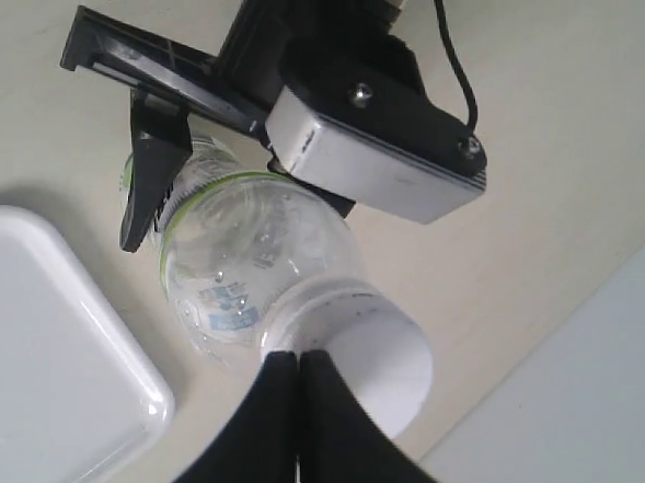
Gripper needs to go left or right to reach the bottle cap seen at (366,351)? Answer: Right
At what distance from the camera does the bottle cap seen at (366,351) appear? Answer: Approx. 116 mm
